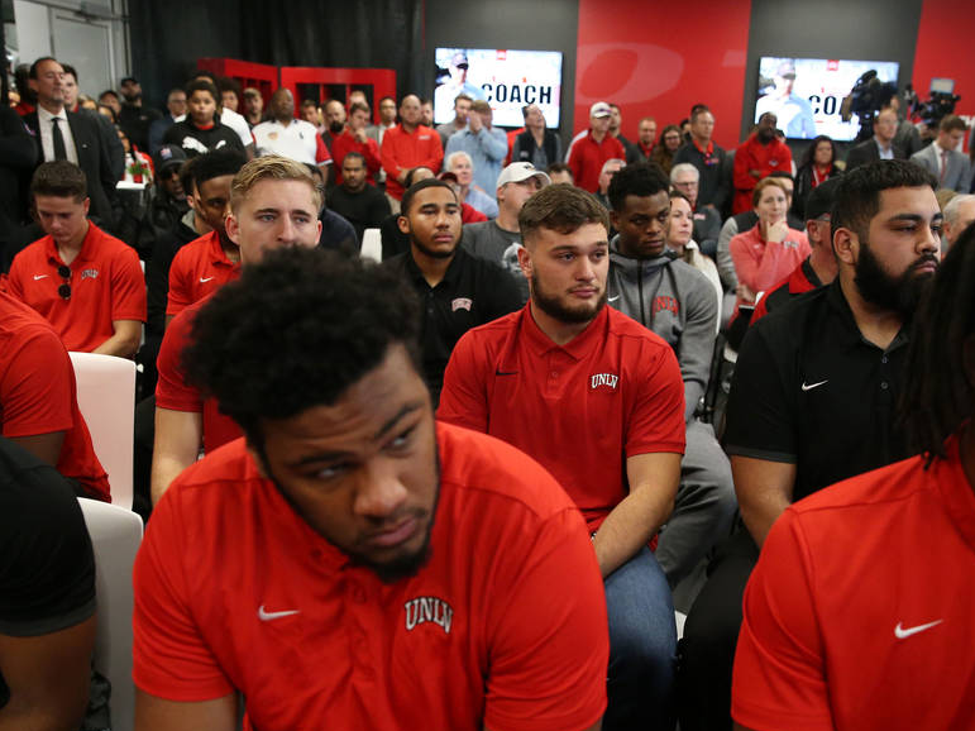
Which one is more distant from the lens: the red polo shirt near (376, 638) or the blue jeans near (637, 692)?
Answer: blue jeans
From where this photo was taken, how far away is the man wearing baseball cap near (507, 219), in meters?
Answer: 4.0
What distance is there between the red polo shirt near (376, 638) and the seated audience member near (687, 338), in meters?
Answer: 1.7
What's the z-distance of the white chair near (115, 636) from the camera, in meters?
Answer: 1.6
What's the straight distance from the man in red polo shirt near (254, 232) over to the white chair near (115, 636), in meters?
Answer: 1.1
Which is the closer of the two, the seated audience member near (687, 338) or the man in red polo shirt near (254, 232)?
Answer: man in red polo shirt
